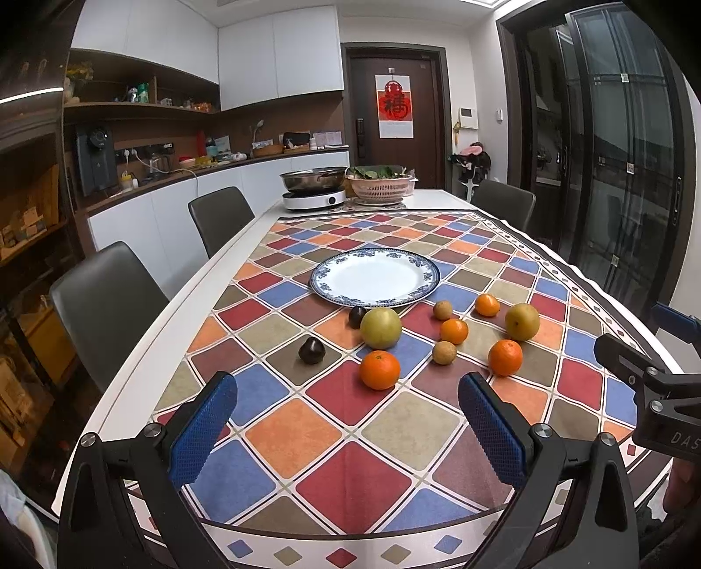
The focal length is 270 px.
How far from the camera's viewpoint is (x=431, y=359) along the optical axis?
0.289 m

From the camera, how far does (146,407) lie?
0.234m

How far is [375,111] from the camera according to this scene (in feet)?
6.824

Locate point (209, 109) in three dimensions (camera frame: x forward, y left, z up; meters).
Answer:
(1.600, 1.140, 1.555)

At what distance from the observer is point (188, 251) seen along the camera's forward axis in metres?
1.218

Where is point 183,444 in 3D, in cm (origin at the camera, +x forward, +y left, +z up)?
(6.1, 4.9, -4.4)

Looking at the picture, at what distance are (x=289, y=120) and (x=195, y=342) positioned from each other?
2.283 m

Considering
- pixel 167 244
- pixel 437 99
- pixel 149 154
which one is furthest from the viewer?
pixel 437 99

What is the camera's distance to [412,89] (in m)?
1.951

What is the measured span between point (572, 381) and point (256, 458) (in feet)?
1.131

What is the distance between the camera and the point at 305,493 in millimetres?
168

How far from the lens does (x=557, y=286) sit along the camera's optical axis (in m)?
0.400

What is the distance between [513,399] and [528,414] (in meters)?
0.024

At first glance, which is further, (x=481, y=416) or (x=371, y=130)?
(x=371, y=130)

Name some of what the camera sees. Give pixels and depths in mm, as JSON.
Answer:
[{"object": "white cooker", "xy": [312, 187], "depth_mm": 925}, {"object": "empty blue-rimmed white plate", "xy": [375, 267], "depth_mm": 494}]

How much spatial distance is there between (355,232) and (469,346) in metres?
0.480

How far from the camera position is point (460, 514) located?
138mm
